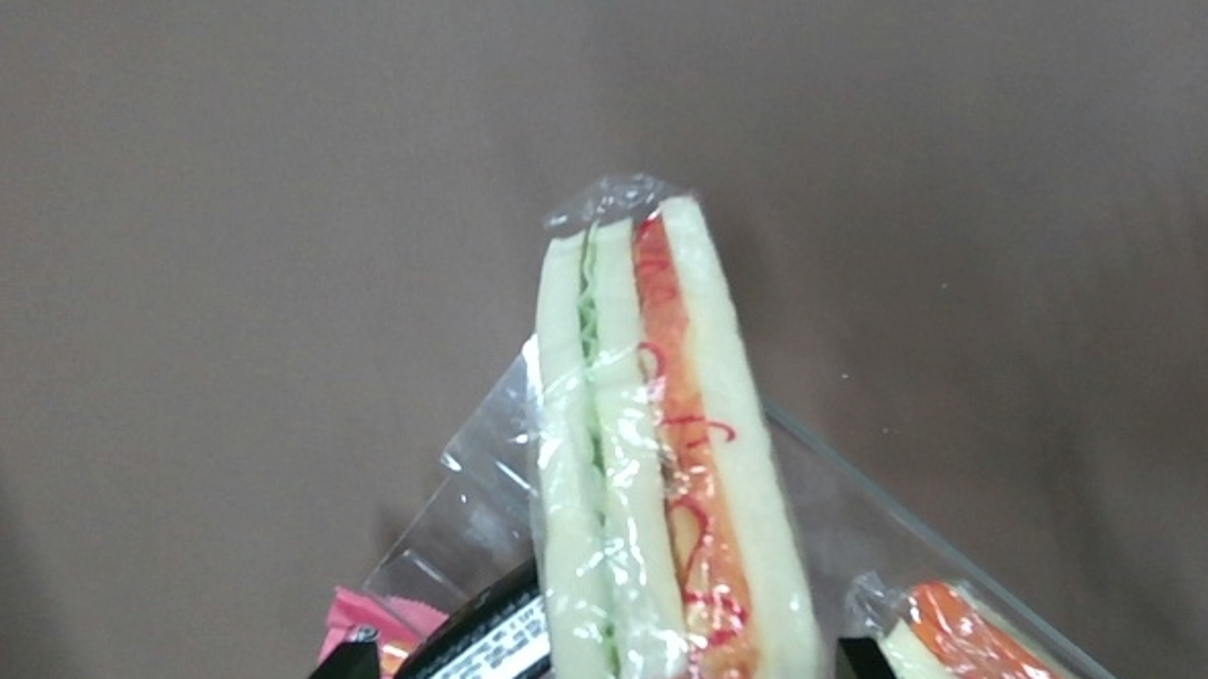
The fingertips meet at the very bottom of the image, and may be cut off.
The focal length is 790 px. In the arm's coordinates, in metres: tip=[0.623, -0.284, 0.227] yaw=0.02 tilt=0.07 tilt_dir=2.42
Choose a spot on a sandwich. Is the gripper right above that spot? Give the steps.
Sandwich: at (651, 497)
Spot straight below the gripper: (615, 648)
Error right in the picture ≈ 0.007 m
Error up in the picture ≈ 0.028 m
Picture right, in the arm's axes = (cos(yaw), sin(yaw)) = (cos(0.02), sin(0.02)) = (1.000, 0.020)
Picture up, in the arm's axes = (-sin(yaw), cos(yaw)) = (-0.020, 1.000)
Move = error right × picture right + error up × picture up = 0.007 × (1.000, 0.020) + 0.028 × (-0.020, 1.000) = (0.006, 0.028) m
New position = tip + move = (0.623, -0.284) + (0.006, 0.028) = (0.629, -0.256) m
Length of the move = √(0.006² + 0.028²) = 0.029 m
Lined up (within 0.02 m)? 0.029 ≥ 0.02, so no
